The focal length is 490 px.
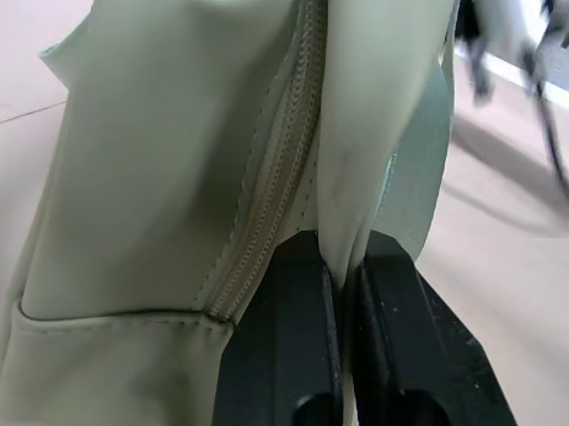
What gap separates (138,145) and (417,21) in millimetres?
52

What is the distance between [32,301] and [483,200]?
12.42 inches

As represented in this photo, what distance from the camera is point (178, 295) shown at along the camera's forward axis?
104mm

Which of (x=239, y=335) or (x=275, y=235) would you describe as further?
(x=275, y=235)

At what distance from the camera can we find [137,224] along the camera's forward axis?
94 mm

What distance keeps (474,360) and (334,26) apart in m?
0.055

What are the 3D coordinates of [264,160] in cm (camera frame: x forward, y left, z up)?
(9.4, 0.4, 1.0)

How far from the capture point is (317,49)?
0.282 feet

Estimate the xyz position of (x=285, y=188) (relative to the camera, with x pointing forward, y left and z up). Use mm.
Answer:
(93, 0, 5)

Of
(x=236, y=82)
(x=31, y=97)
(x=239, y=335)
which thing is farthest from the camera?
(x=31, y=97)

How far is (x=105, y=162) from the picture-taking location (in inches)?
3.52

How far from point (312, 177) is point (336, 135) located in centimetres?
1.6

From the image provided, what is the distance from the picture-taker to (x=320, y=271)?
74 millimetres

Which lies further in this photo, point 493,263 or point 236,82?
point 493,263

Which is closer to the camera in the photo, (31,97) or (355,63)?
(355,63)

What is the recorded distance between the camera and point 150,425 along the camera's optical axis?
113 millimetres

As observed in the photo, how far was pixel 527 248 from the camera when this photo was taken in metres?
0.317

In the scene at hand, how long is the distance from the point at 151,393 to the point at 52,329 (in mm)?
27

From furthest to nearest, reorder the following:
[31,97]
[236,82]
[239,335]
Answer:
[31,97]
[236,82]
[239,335]

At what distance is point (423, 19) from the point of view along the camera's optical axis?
7.7 cm

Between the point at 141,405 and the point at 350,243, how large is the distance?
0.227 feet

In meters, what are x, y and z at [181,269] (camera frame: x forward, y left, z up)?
(0.102, 0.022, -0.012)

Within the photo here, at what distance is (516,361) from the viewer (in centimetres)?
23.2
